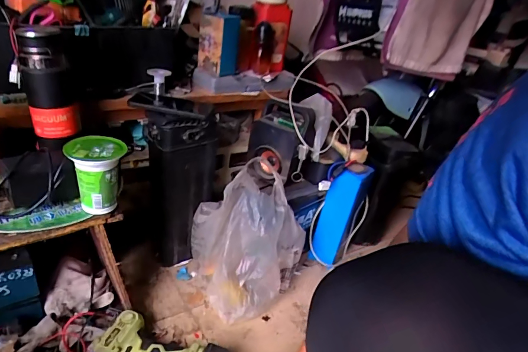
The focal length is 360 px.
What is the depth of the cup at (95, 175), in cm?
56.4
